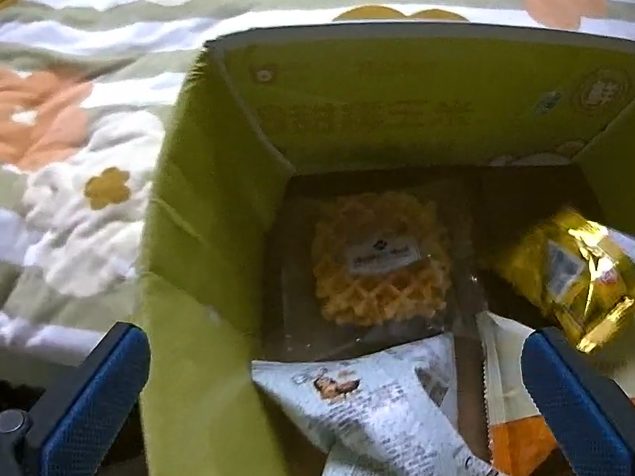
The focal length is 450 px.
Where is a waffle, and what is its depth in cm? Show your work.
Position in the image: (415, 289)
Endpoints: (312, 264), (448, 252)
Apparent size = √((448 − 312)² + (264 − 252)²) = 137 px
Physical size ≈ 8.2 cm
Depth = focal length × physical size / apparent size = 450 × 8.2 / 137 = 26.9 cm
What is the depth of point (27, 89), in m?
0.59
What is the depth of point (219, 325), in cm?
20.9
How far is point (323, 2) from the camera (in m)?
0.72
